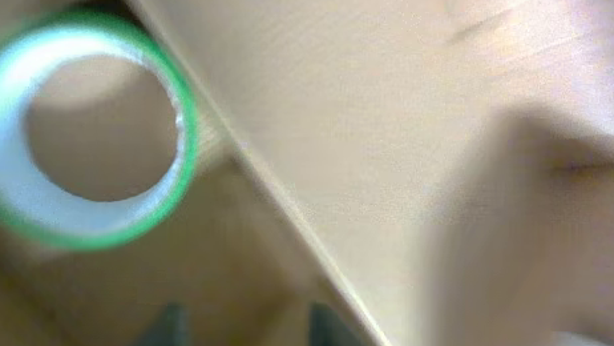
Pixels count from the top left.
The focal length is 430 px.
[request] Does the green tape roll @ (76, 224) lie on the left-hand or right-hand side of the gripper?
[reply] Left
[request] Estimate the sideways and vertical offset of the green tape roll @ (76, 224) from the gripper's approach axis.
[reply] Left 77 millimetres, then down 32 millimetres
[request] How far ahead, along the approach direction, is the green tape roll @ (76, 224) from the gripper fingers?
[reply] 91 millimetres
